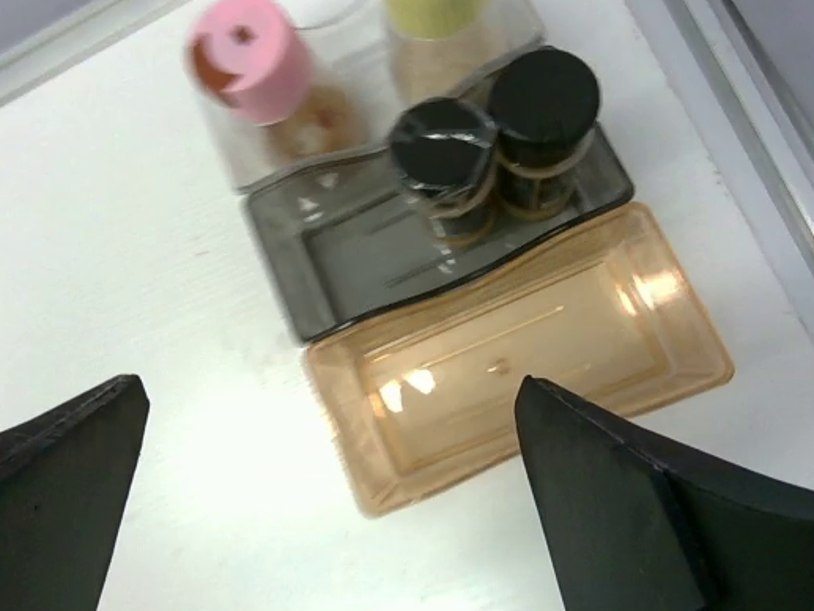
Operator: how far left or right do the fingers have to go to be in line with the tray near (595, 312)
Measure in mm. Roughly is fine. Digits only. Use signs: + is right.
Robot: 135
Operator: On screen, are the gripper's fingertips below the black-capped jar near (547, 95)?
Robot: yes
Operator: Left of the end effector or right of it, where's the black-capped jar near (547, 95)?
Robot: right
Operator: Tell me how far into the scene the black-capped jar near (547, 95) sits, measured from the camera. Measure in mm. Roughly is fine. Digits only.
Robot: 226
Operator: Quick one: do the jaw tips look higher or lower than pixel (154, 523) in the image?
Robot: higher
